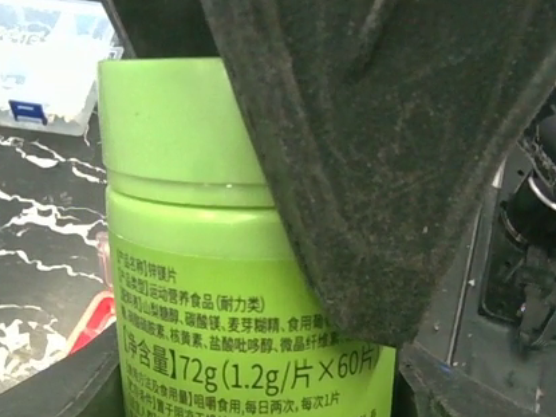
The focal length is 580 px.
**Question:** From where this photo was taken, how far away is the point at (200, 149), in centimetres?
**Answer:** about 7.4 cm

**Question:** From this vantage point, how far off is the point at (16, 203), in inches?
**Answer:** about 18.6 in

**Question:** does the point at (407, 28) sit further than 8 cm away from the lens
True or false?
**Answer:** false

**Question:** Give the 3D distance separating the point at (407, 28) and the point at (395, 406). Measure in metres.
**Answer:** about 0.051 m

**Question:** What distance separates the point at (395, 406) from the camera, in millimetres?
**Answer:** about 82 mm

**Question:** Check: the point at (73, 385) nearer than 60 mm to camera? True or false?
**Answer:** false

